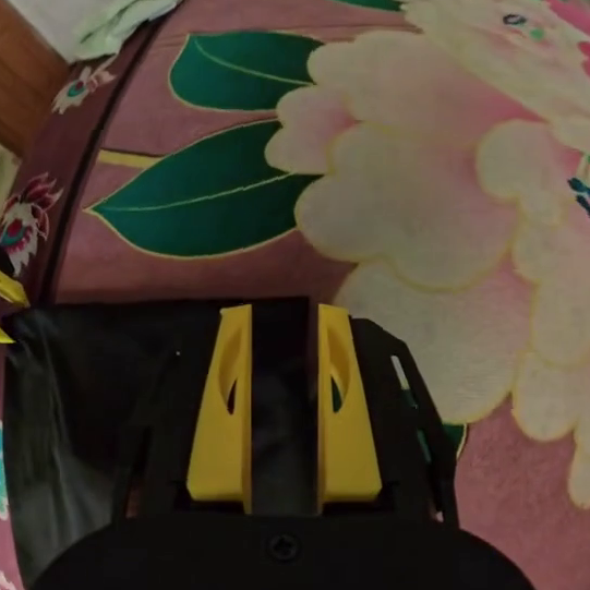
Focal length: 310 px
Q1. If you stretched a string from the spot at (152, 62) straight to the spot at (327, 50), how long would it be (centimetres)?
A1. 26.3 cm

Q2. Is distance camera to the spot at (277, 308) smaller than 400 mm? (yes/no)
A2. yes

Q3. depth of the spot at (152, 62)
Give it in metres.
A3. 0.355 m

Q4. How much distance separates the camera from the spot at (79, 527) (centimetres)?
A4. 20.3 cm

